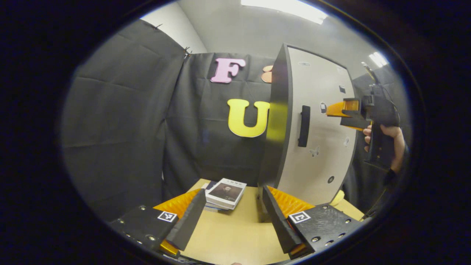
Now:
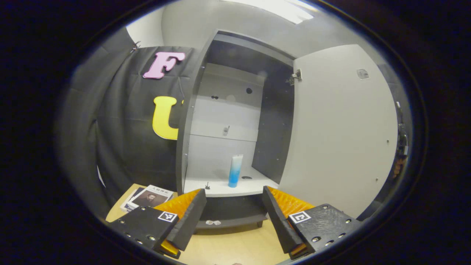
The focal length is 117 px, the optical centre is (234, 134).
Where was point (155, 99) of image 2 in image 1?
[228, 101]
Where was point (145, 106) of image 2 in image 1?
[220, 107]
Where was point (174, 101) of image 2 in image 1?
[247, 103]
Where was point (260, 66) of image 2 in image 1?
hidden
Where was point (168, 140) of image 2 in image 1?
[243, 137]
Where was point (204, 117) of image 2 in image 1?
hidden
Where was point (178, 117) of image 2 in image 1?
[253, 117]
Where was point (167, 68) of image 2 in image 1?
[233, 74]
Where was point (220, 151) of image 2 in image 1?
hidden
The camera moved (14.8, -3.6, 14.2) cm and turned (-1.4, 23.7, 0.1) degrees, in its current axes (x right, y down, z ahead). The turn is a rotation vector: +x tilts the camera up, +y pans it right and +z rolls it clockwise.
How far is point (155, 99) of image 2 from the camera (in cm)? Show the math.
In image 1: (228, 101)
Lens distortion: too large to triangulate
Estimated depth ≈ 63.1 cm
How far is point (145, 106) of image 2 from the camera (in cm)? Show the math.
In image 1: (220, 107)
Lens distortion: too large to triangulate
Estimated depth ≈ 60.9 cm
